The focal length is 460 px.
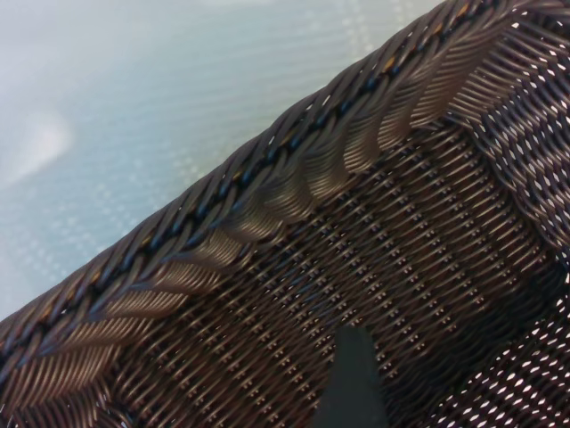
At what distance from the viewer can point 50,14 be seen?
229 mm

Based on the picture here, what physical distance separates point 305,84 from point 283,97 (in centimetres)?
1.4

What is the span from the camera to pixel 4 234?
230mm

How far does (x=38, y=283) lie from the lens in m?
0.236

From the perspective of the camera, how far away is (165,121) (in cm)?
23.8

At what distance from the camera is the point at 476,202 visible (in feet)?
0.839

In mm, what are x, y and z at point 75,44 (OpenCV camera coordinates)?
(-107, -79, 231)

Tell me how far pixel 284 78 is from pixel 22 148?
136mm

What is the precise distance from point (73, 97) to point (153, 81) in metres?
0.040

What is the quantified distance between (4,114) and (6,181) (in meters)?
0.033

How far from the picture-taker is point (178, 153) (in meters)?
0.240

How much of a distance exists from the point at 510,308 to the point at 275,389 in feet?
0.456

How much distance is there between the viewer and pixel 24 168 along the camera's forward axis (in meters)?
0.231

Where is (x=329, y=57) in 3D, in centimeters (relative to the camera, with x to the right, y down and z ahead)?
(2.1, -7.7, 24.4)

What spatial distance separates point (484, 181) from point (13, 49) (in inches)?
9.88

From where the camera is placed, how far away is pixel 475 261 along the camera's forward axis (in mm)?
258

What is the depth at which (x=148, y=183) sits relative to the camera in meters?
0.240

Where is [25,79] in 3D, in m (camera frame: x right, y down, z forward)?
(-0.131, -0.060, 0.228)
